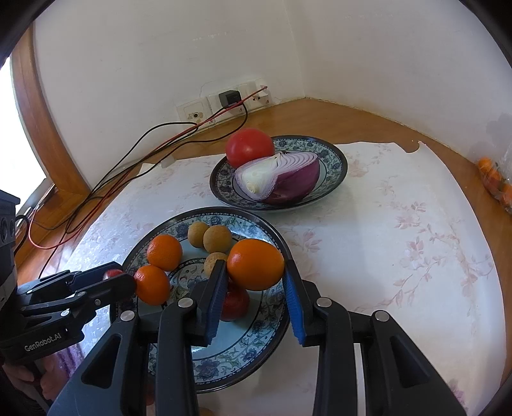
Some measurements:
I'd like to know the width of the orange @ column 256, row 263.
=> about 3.3 centimetres
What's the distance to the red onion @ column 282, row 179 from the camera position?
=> about 15.7 centimetres
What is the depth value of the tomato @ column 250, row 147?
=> about 23.4 centimetres
